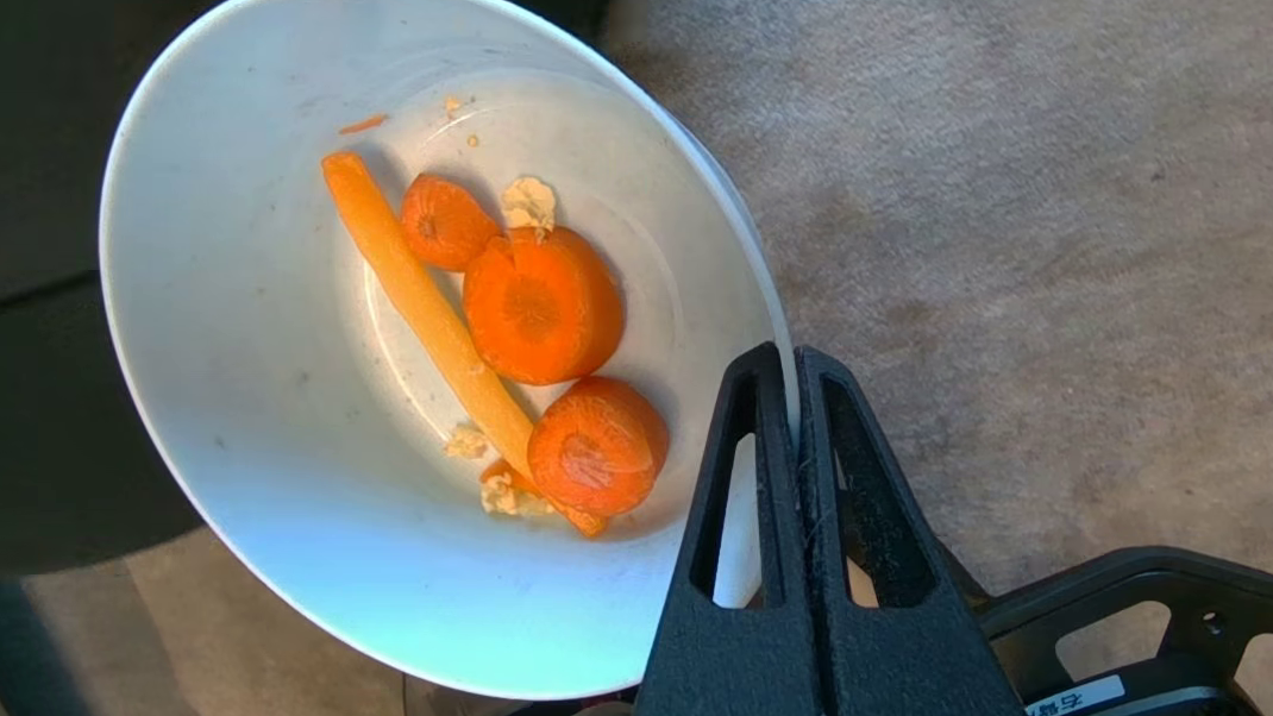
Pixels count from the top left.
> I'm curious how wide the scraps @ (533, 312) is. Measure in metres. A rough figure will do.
About 0.03 m across.
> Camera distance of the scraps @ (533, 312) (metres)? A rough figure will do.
0.14 m.
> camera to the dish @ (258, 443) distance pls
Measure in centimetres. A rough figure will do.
Roughly 15 cm from the viewpoint.
